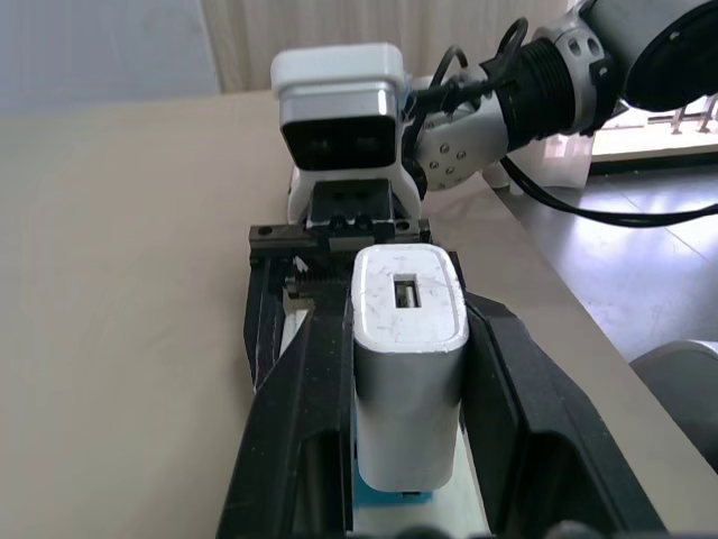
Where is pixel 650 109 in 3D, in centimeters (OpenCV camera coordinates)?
(17.5, -9.7, 26.3)

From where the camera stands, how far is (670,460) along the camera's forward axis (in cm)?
16.5

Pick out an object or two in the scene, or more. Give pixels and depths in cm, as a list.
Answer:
- small white blocky charger (407, 365): 8.2 cm

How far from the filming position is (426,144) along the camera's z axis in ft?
0.89

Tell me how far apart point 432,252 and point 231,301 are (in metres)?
0.17

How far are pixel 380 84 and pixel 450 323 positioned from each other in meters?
0.10

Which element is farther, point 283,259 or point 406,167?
point 406,167

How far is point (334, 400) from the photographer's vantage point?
0.06 meters

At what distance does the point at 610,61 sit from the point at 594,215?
0.11 meters

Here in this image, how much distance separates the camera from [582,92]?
0.26 m

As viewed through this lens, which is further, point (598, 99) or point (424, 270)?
point (598, 99)

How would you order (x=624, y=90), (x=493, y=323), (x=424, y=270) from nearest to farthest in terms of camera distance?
(x=493, y=323) < (x=424, y=270) < (x=624, y=90)

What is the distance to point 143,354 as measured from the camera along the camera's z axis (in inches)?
8.77

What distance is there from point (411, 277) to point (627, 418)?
5.55 inches

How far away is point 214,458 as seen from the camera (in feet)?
0.57

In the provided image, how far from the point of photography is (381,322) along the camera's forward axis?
8.7 centimetres

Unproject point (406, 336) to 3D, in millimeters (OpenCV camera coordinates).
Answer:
(9, 12, 84)

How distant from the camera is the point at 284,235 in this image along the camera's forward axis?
7.93 inches
